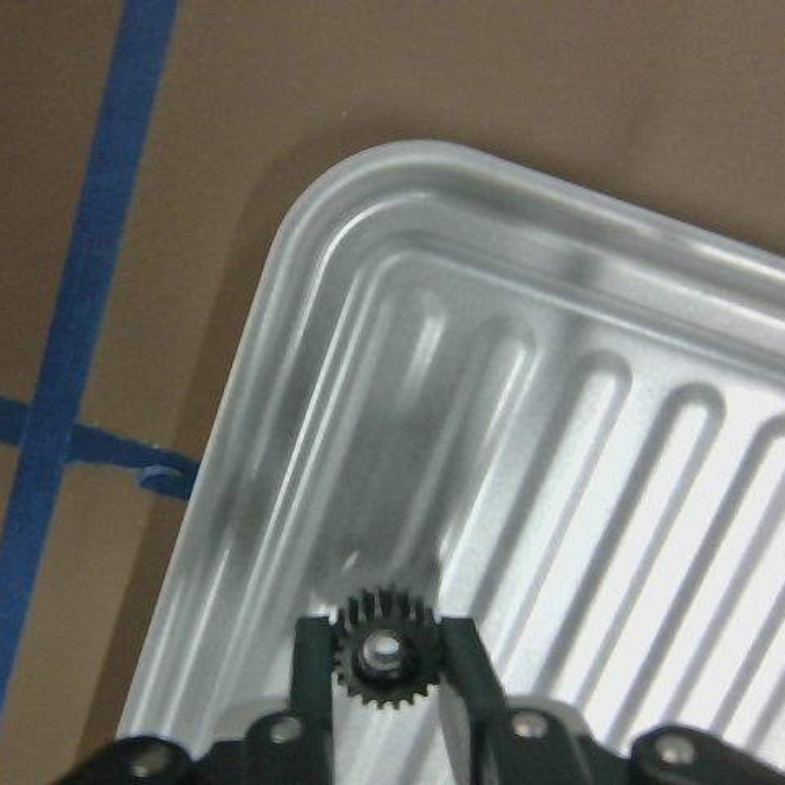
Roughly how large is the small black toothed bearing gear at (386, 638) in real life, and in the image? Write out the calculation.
True size ≈ 2.1 cm
Endpoints: (384, 589), (390, 704)
Size in the image = √((390 − 384)² + (704 − 589)²) = 115 px
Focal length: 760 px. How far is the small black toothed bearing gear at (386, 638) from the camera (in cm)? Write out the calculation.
Distance from the camera = focal length × true size / size in the image = 760 × 2.1 / 115 = 13.9 cm
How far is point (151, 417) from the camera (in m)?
0.16
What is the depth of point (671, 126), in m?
0.14
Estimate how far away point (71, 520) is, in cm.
16.2
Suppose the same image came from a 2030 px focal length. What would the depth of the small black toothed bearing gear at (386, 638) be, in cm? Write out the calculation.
Distance from the camera = focal length × true size / size in the image = 2030 × 2.1 / 115 = 37.1 cm
